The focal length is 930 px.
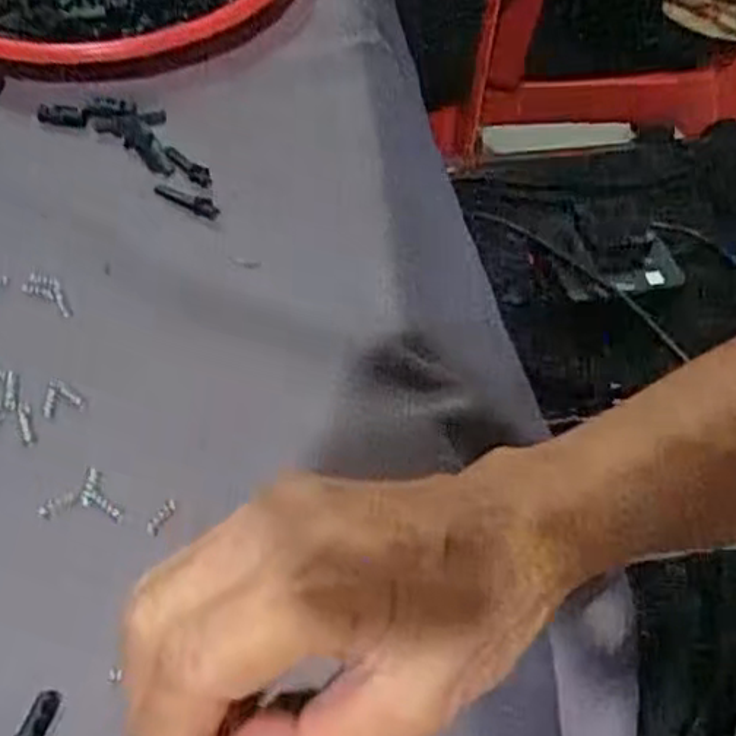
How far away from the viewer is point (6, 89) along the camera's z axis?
45.6 centimetres

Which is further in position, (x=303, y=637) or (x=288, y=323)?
(x=288, y=323)

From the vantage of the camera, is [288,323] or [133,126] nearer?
[288,323]

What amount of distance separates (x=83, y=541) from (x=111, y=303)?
0.107 m

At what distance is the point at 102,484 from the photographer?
32.8 cm

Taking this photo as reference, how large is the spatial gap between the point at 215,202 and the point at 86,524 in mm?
163

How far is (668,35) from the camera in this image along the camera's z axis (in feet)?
2.332

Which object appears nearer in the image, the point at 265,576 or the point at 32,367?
the point at 265,576

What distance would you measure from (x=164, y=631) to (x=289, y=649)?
3.2 cm

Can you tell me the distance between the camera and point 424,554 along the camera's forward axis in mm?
218

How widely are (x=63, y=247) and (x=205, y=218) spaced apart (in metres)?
0.063

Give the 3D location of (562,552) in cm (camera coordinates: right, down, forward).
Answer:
(5.0, 4.7, 24.6)

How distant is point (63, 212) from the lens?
0.400m

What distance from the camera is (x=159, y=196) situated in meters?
0.415

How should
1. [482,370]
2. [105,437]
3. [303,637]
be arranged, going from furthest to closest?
[482,370], [105,437], [303,637]

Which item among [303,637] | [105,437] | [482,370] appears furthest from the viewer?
[482,370]

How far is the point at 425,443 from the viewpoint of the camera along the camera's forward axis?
33.7 centimetres

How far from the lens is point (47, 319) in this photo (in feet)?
1.219

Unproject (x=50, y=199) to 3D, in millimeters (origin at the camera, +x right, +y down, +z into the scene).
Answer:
(-143, -76, 406)

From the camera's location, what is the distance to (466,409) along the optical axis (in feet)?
1.171

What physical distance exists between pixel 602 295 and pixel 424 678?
37.7cm

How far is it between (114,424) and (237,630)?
159mm

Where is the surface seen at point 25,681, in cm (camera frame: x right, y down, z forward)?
(-10.6, 9.7, 28.7)
